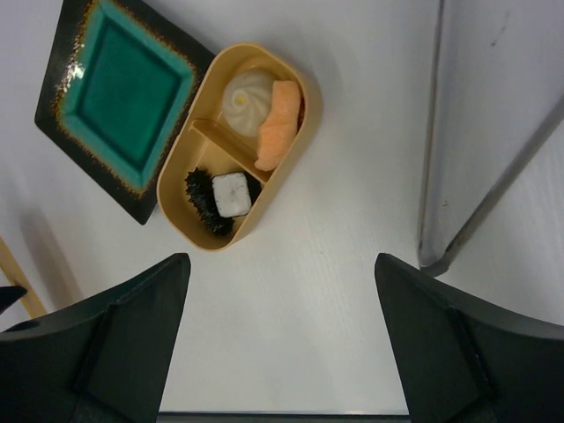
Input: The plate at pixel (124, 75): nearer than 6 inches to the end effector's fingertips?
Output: No.
